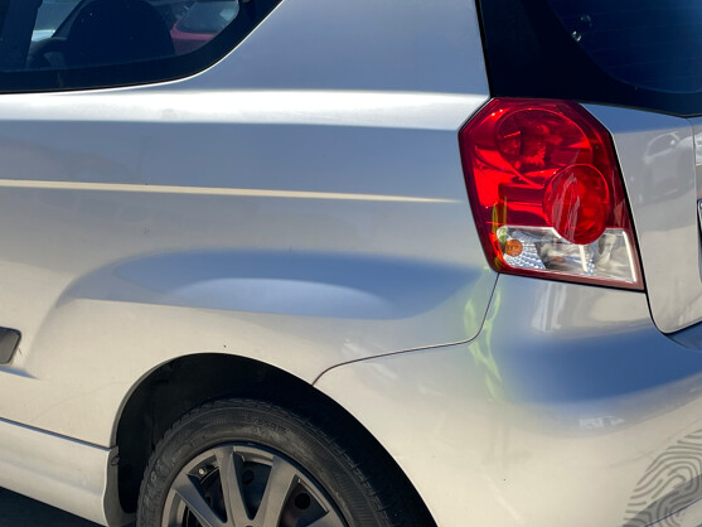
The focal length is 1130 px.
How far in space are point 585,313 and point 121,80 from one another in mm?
1084

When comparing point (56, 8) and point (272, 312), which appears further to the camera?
point (56, 8)

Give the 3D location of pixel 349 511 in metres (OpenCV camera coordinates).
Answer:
(0.00, 0.46, 2.12)

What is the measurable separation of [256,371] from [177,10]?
0.78 m

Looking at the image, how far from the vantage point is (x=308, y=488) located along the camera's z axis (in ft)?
7.15

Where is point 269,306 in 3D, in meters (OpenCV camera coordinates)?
(-0.15, 0.08, 2.13)

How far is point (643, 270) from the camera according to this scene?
2074 mm

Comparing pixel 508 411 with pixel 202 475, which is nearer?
pixel 508 411

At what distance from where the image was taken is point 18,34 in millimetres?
2606

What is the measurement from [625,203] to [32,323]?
1286mm

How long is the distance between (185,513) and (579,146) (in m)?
1.11

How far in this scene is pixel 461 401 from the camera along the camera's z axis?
1966 mm

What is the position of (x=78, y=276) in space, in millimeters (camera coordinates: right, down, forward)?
(-583, 28, 2390)

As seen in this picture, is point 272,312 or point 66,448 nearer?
point 272,312

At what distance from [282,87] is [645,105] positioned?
2.16ft

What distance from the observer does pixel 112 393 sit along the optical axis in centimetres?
240

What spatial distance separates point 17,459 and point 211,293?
777 mm

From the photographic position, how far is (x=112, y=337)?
2.36 m

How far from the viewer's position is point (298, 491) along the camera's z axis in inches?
87.9

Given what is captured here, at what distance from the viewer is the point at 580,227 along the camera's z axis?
6.57 ft

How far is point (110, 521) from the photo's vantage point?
8.28ft
